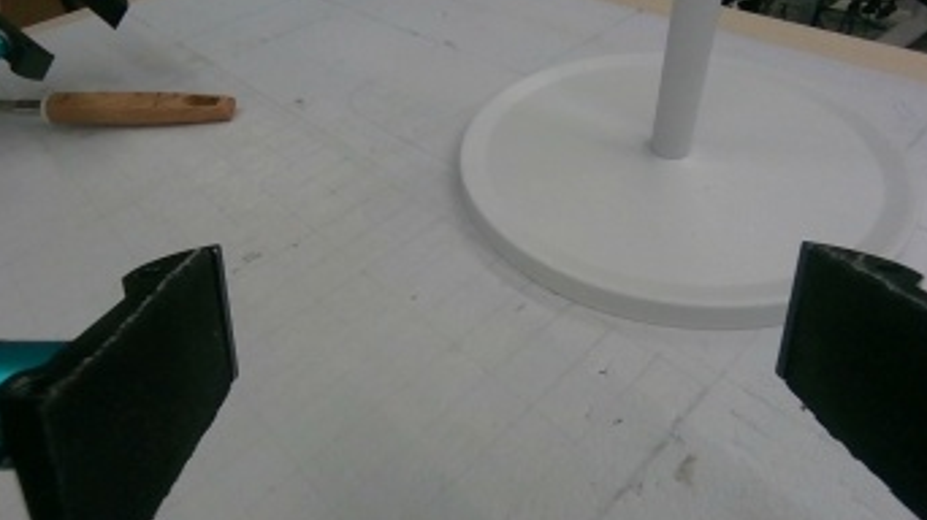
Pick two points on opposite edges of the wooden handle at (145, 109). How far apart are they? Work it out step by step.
Actual span ~ 12.3 cm
Opposite edges: (42, 109), (234, 109)
Span in pixels = 234 - 42 = 192 px
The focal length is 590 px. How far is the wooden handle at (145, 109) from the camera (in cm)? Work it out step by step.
Depth = focal length * actual span / span in pixels = 590 * 12.3 / 192 = 37.8 cm
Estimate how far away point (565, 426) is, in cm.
19.4
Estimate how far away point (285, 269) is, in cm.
26.4
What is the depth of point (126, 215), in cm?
30.5
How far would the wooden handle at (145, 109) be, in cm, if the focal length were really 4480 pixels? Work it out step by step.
Depth = focal length * actual span / span in pixels = 4480 * 12.3 / 192 = 287.0 cm
